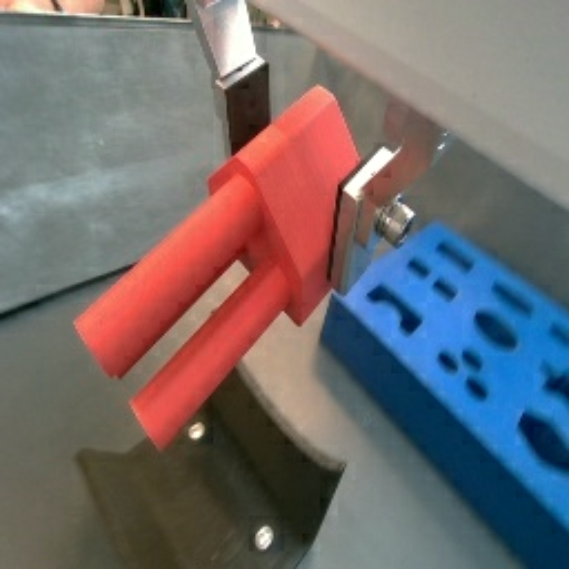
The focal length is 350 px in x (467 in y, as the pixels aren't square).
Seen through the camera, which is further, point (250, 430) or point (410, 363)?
point (410, 363)

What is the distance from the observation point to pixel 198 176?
0.431m

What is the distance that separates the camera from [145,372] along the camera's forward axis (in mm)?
297

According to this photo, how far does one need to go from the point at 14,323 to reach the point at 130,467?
0.522ft

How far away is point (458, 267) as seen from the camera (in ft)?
1.336

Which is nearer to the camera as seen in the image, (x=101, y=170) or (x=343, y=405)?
(x=343, y=405)

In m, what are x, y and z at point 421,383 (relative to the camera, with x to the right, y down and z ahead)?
(0.118, 0.061, 0.285)

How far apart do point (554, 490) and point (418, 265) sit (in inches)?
7.99

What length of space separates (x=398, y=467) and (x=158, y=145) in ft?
1.171

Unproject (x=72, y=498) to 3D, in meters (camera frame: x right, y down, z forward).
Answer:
(-0.136, 0.107, 0.227)

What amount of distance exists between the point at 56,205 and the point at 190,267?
29.8 centimetres

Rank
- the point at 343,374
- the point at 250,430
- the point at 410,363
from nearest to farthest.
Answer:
the point at 250,430, the point at 410,363, the point at 343,374

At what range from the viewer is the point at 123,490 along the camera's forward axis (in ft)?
0.707

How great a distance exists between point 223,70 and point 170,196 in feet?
0.942

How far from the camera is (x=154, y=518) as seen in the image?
220 mm

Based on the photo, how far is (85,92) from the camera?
0.362 m

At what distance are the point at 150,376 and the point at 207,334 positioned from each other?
0.201m

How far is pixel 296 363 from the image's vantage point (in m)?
0.338

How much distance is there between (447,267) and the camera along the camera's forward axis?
40.2 centimetres

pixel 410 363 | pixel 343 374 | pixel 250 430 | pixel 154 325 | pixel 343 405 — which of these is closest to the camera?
pixel 154 325

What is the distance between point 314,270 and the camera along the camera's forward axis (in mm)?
124

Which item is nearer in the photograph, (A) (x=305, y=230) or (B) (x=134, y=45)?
(A) (x=305, y=230)

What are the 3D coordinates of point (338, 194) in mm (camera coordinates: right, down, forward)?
(20, -22, 115)
